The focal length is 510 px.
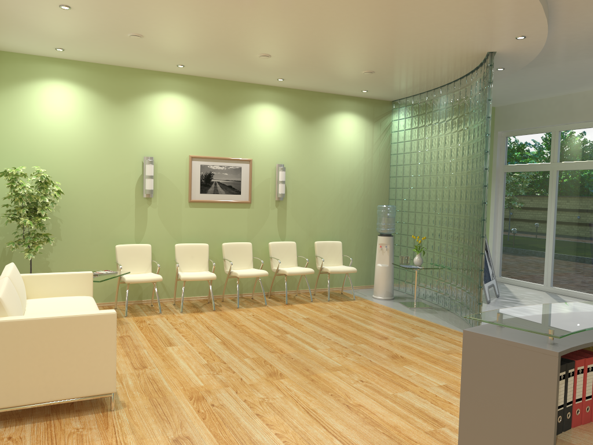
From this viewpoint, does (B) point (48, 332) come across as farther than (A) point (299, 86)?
No

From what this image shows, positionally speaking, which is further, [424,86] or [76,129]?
[424,86]

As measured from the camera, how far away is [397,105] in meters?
9.05

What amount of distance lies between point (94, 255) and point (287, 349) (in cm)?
331

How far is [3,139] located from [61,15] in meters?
2.25

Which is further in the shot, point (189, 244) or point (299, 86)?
point (299, 86)

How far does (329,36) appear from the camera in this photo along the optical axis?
18.2 feet

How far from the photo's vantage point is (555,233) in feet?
30.3

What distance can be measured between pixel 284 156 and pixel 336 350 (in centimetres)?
379

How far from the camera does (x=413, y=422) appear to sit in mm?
3758

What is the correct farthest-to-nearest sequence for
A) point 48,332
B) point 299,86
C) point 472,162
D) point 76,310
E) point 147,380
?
point 299,86, point 472,162, point 76,310, point 147,380, point 48,332

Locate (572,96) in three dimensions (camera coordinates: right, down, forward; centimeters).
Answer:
(473, -216, 880)

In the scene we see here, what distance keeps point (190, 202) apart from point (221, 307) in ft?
5.38

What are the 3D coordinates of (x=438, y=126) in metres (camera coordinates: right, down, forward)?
(2.19, -1.48, 7.92)

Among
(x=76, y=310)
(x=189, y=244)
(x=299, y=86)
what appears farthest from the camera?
(x=299, y=86)

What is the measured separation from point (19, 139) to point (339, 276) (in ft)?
17.3

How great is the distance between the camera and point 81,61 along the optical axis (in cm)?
690

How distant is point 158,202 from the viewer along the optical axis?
7469mm

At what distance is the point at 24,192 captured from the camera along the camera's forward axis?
6.45 m

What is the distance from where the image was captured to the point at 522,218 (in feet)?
32.4

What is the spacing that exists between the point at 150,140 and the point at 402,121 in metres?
4.26

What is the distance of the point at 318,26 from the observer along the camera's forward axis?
5218 millimetres

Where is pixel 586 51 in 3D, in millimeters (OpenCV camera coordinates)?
(3573, -2110, 6331)
